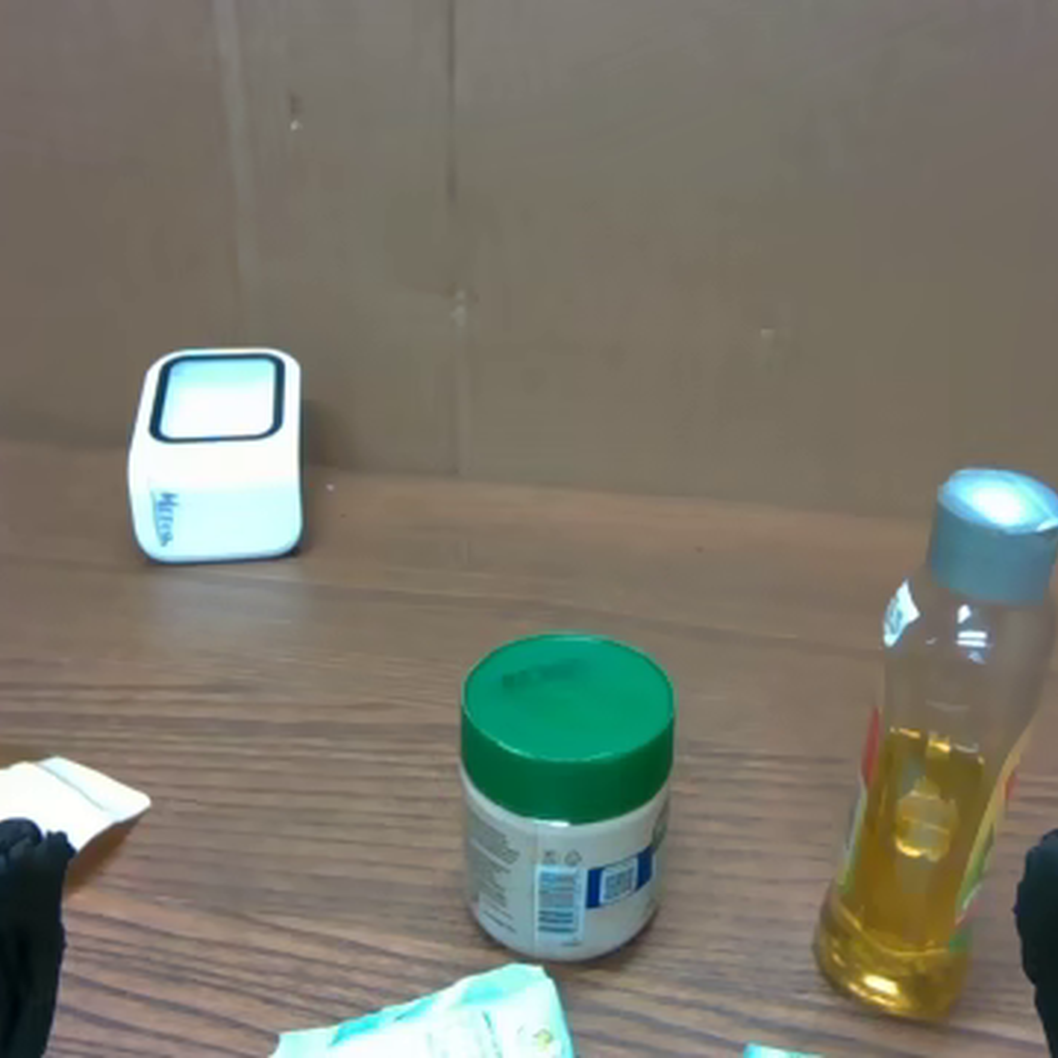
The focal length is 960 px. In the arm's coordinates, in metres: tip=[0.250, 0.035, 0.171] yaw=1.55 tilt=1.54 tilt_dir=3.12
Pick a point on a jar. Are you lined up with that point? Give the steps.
Jar: pixel (568, 703)
Going straight down, the gripper lands: below the image
Gap right in the image: about 0.004 m
Gap up in the image: about 0.161 m
Image right, in the arm's axes = (cos(yaw), sin(yaw)) = (cos(1.55), sin(1.55)) = (0.021, 1.000)
Image up, in the arm's axes = (-sin(yaw), cos(yaw)) = (-1.000, 0.021)
Move = gap right * image right + gap up * image up = 0.004 * (0.021, 1.000) + 0.161 * (-1.000, 0.021) = (-0.161, 0.007) m
Goal = tip + move = (0.250, 0.035) + (-0.161, 0.007) = (0.089, 0.042) m
Distance to move = sqrt((-0.161)^2 + 0.007^2) = 0.161 m
Lined up (within 0.02 m)? 0.161 >= 0.02, so no
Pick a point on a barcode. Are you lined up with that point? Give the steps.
Barcode: pixel (556, 880)
Going straight down, the gripper lands: below the image
Gap right in the image: about 0.002 m
Gap up in the image: about 0.134 m
Image right, in the arm's axes = (cos(yaw), sin(yaw)) = (cos(1.55), sin(1.55)) = (0.021, 1.000)
Image up, in the arm's axes = (-sin(yaw), cos(yaw)) = (-1.000, 0.021)
Move = gap right * image right + gap up * image up = 0.002 * (0.021, 1.000) + 0.134 * (-1.000, 0.021) = (-0.134, 0.005) m
Goal = tip + move = (0.250, 0.035) + (-0.134, 0.005) = (0.116, 0.040) m
Distance to move = sqrt((-0.134)^2 + 0.005^2) = 0.134 m
Lined up (within 0.02 m)? 0.134 >= 0.02, so no
